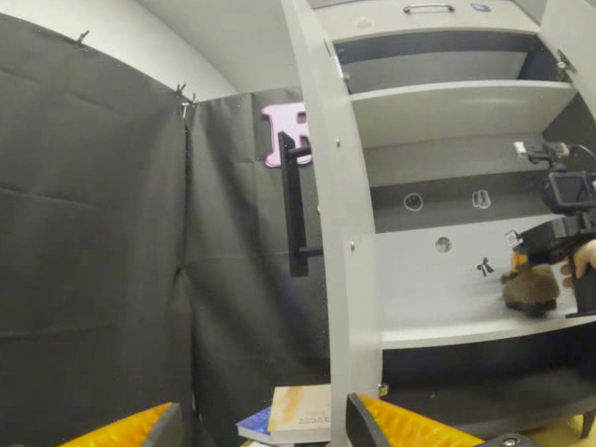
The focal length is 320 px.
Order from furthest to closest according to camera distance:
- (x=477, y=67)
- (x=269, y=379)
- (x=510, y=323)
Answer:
(x=269, y=379), (x=477, y=67), (x=510, y=323)

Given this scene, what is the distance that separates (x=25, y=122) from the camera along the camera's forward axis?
23.24 inches

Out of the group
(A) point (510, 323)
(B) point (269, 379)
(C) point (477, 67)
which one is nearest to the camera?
(A) point (510, 323)

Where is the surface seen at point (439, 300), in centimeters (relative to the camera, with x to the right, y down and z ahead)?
(32.7, 18.9, 64.3)

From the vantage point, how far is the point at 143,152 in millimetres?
1040

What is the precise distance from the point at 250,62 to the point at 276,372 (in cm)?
289.8

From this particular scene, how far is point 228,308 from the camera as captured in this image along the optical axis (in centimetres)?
104.2

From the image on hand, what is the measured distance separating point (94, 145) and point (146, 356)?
2.663ft

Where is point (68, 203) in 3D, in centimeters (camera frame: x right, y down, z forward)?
(-65.1, -7.8, 72.1)

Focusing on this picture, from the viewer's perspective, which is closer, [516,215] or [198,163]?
[516,215]

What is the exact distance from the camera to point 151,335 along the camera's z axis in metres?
0.895

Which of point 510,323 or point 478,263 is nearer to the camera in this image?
point 510,323

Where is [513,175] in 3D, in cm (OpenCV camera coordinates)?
(51.4, -13.7, 60.9)

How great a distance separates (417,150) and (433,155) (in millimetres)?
41

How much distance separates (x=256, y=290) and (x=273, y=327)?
0.515 feet

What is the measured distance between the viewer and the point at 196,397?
989 mm

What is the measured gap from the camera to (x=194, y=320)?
1.055 meters

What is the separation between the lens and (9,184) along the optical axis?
54.6cm

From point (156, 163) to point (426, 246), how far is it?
0.982 meters

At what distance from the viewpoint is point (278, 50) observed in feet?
8.109

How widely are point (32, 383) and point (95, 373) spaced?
0.210m

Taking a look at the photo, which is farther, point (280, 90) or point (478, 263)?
point (280, 90)

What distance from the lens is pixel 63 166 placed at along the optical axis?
717 mm
